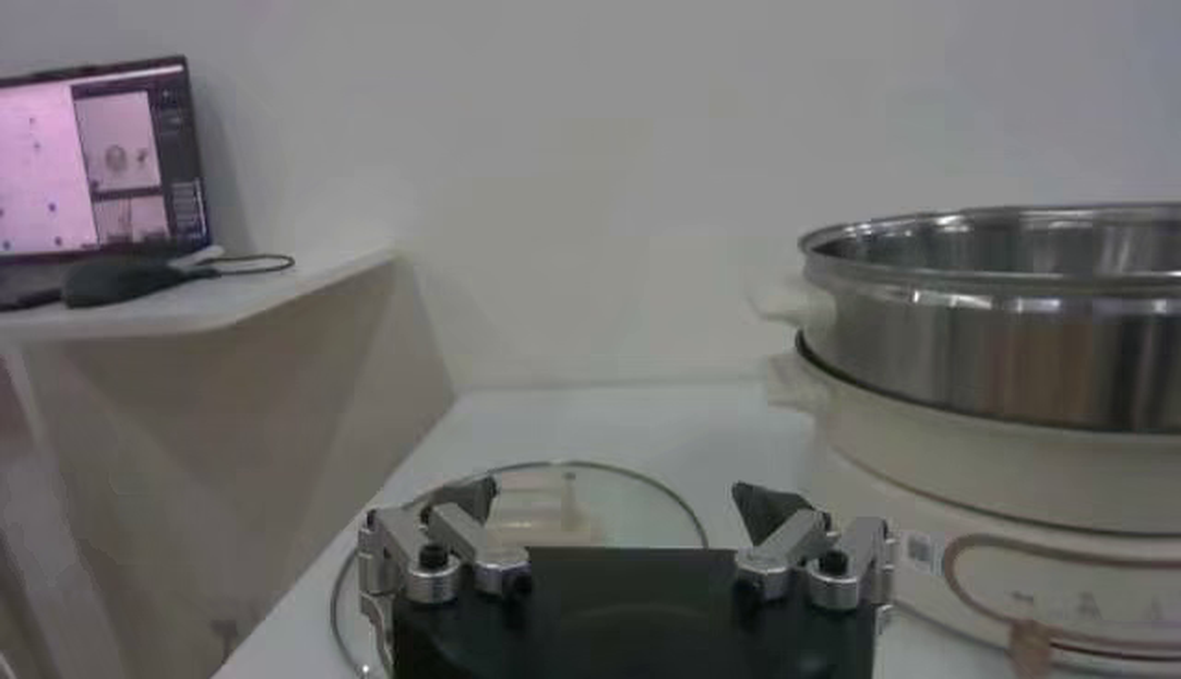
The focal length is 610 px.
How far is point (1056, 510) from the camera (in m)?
0.304
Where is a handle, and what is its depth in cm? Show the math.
Position in the image: (798, 392)
Edge pixels: (790, 409), (801, 360)
Size in the image = √((801 − 790)² + (409 − 360)²) = 50 px
Physical size ≈ 3.4 cm
Depth = focal length × physical size / size in the image = 610 × 3.4 / 50 = 41.5 cm
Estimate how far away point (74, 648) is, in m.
1.064
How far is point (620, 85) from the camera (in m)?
0.713
